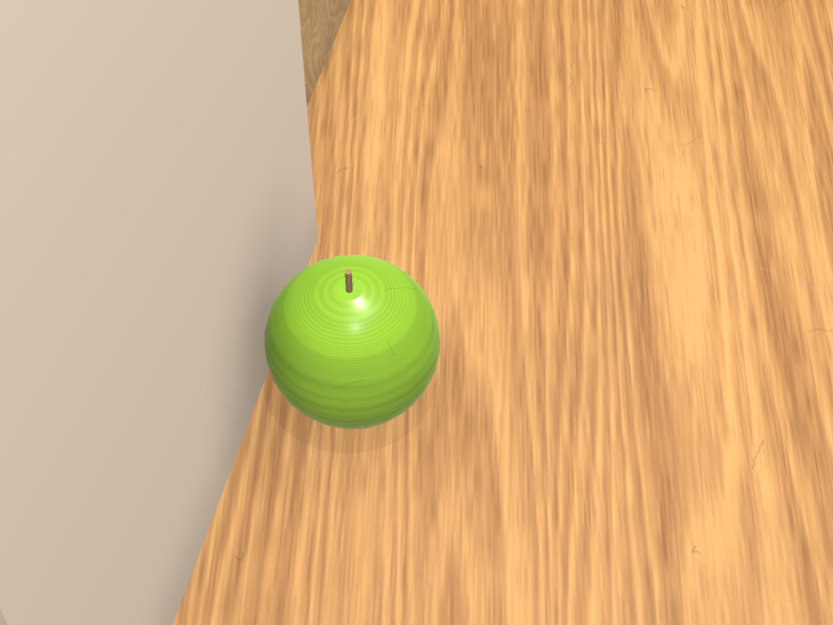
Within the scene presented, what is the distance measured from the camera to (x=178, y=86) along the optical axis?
1.459ft

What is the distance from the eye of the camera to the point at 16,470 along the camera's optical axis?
38.0cm

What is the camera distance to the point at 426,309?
57.0cm

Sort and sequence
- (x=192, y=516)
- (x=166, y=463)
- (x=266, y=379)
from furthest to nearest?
1. (x=266, y=379)
2. (x=192, y=516)
3. (x=166, y=463)

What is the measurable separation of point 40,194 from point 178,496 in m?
0.181

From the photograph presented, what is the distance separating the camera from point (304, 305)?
559 mm

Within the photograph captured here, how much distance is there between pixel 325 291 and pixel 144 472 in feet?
0.363

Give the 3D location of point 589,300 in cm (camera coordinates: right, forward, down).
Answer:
(7.0, 63.3, -0.5)

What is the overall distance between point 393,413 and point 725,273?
16.2cm

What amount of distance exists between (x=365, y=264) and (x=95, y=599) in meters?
0.170

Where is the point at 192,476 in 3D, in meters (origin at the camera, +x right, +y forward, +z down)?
(-0.077, 0.533, 0.056)

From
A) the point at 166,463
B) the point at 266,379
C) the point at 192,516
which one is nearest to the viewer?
the point at 166,463

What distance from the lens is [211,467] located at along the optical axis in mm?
555

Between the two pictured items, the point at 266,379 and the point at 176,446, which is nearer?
the point at 176,446

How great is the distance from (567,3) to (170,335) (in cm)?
34.4

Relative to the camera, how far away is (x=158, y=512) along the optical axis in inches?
19.75

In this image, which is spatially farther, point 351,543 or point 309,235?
point 309,235

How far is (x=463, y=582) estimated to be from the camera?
553mm

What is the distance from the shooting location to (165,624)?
53.3 centimetres

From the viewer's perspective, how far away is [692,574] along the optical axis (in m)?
0.554

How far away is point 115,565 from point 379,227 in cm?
23.3

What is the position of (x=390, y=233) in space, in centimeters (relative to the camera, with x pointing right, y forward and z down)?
(-1.1, 65.7, -3.3)
